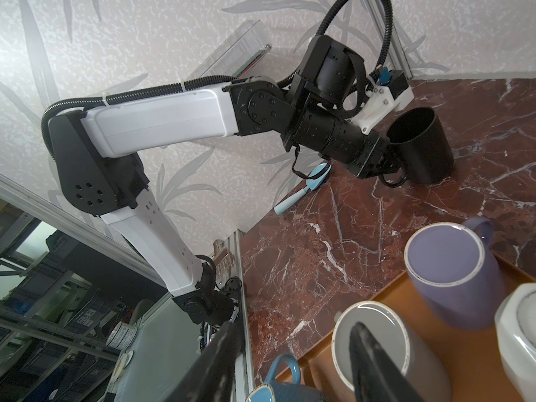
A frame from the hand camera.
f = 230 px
[request] Would a small pan to the left move the orange plastic tray at 466,350 closer to the edge of the picture?
[reply] Yes.
[request] Treating the image as a 2D array with row 0 at the bottom, is the purple mug at 451,263 in a lower-numbered row than the black mug at 419,147?
[reply] Yes.
